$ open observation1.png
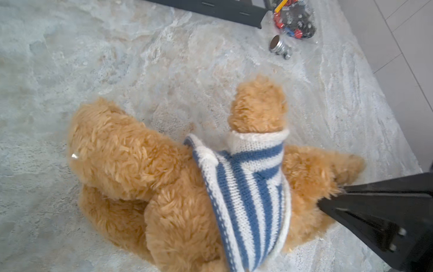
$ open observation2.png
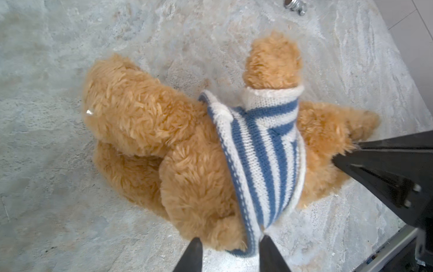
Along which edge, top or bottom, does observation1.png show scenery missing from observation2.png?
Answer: top
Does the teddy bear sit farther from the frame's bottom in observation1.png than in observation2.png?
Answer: no
